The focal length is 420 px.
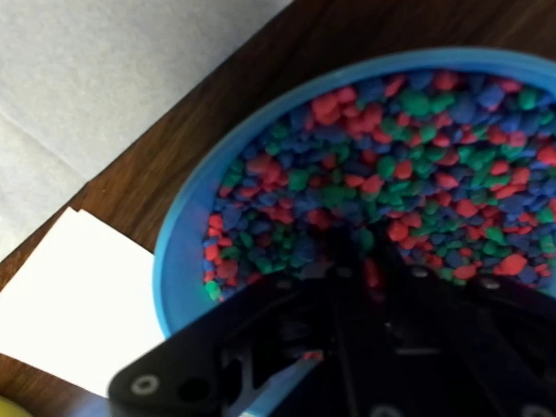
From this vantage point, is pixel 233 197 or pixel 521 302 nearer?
pixel 521 302

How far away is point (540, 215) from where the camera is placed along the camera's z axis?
0.530 feet

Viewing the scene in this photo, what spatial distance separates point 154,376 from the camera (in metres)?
0.09

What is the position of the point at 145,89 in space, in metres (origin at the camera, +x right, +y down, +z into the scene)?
(-0.053, -0.048, 0.170)

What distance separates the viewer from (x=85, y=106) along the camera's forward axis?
0.17 metres

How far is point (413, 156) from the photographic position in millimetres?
142

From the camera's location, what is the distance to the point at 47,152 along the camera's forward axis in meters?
0.18

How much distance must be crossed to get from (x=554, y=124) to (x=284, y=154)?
0.08 metres

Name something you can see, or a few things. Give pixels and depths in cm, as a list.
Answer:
- substance [483,156]: 14.5 cm

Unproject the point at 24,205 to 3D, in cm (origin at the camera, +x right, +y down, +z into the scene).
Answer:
(-11.7, -0.1, 19.6)

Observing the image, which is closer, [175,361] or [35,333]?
[175,361]

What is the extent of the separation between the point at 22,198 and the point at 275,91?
0.410 feet

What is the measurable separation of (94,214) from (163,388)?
0.14 m

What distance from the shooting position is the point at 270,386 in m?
0.12

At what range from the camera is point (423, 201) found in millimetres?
167

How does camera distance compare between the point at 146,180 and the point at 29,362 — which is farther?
the point at 29,362

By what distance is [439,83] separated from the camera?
116 millimetres

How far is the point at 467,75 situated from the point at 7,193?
192 millimetres
